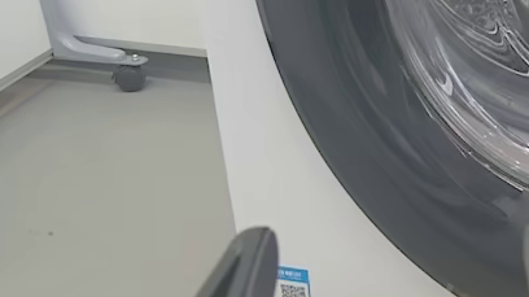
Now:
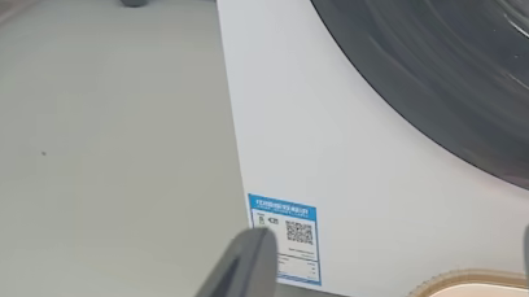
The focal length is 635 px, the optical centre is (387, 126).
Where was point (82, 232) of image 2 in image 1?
out of view
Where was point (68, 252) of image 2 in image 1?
out of view
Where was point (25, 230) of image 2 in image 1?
out of view
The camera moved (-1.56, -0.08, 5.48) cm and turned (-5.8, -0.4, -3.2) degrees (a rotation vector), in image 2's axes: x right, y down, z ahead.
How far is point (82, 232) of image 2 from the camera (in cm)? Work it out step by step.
Same point in image 1: out of view, so can't triangulate
Depth ≈ 64.9 cm
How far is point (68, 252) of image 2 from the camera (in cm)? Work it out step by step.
Same point in image 1: out of view, so can't triangulate
Depth ≈ 62.8 cm
